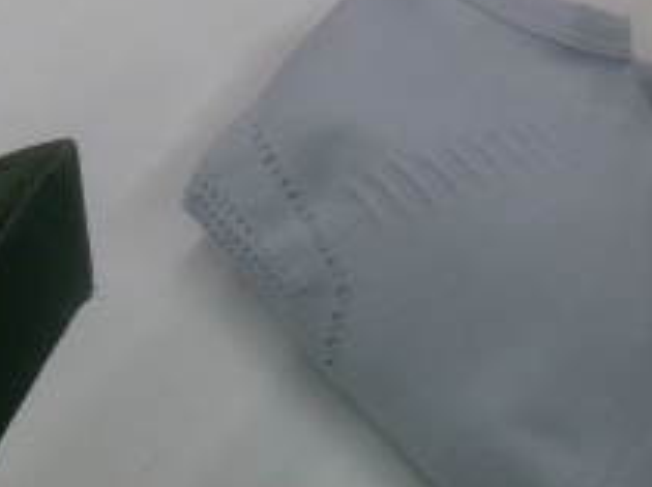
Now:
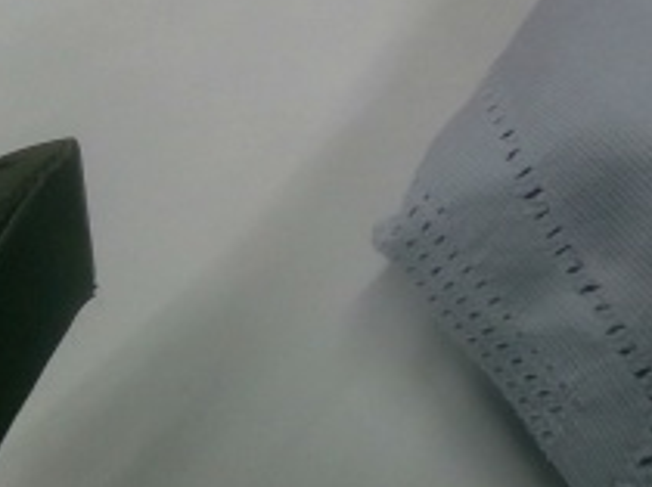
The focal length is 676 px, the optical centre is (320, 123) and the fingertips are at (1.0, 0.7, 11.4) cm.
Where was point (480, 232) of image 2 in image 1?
[238, 186]
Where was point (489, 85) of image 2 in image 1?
[255, 97]
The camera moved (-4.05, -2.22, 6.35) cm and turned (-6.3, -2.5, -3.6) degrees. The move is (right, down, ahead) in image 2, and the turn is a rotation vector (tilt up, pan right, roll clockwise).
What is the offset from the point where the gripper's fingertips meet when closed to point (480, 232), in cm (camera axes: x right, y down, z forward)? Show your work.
Same point in image 1: (238, 186)
Lens distortion: small
Without the rotation = (238, 186) rotated by (6.3, 2.5, 3.6) degrees = (267, 107)
Parallax in x = 267 - 480 = -213 px
Pixels from centre = 267 - 320 = -53 px
Depth = (focal length · move right - pixels from centre · move ahead) / parallax = (676 · (-4.05) - (-53) · 6.35) / (-213) = (-2737.8 - (-336.55)) / (-213) = -2401.25 / (-213) = 11.3 cm
Right of the camera = (x - centre x) · depth / focal length = (480 - 320) · 11.3 / 676 = 2.7 cm
Down from the camera = (y - centre y) · depth / focal length = (232 - 123) · 11.3 / 676 = 1.8 cm
Offset = (right, down, depth) - fingertips = (2.7, 1.8, 11.3) - (1.0, 0.7, 11.4) = (1.7, 1.1, -0.1) cm
If I closed now, would that point be between the fingertips? maybe
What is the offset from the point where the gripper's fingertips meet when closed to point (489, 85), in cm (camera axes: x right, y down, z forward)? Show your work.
Same point in image 1: (255, 97)
Lens distortion: small
Without the rotation = (255, 97) rotated by (6.3, 2.5, 3.6) degrees = (288, 19)
Parallax in x = 288 - 489 = -201 px
Pixels from centre = 288 - 320 = -32 px
Depth = (focal length · move right - pixels from centre · move ahead) / parallax = (676 · (-4.05) - (-32) · 6.35) / (-201) = (-2737.8 - (-203.2)) / (-201) = -2534.6 / (-201) = 12.6 cm
Right of the camera = (x - centre x) · depth / focal length = (489 - 320) · 12.6 / 676 = 3.2 cm
Down from the camera = (y - centre y) · depth / focal length = (85 - 123) · 12.6 / 676 = -0.7 cm
Offset = (right, down, depth) - fingertips = (3.2, -0.7, 12.6) - (1.0, 0.7, 11.4) = (2.2, -1.4, 1.2) cm
If I closed now, would that point be between the fingertips? no
